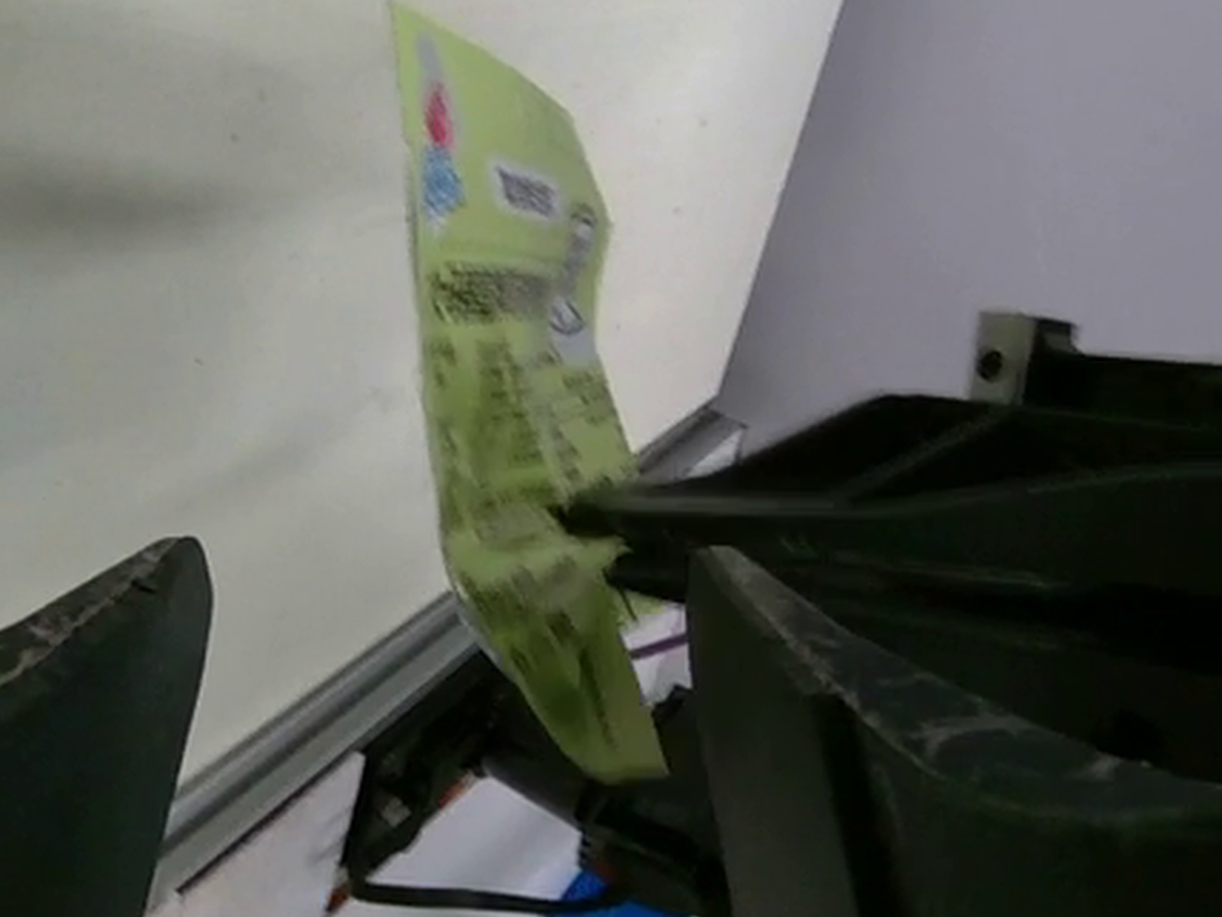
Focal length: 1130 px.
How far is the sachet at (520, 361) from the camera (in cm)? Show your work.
True span ≈ 9.2 cm
Endpoints: (485, 51), (565, 754)
Span in the image = √((565 − 485)² + (754 − 51)²) = 708 px
Depth = focal length × true span / span in the image = 1130 × 9.2 / 708 = 14.7 cm
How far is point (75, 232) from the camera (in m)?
0.202
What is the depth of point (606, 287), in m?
0.433
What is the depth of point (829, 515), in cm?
15.9
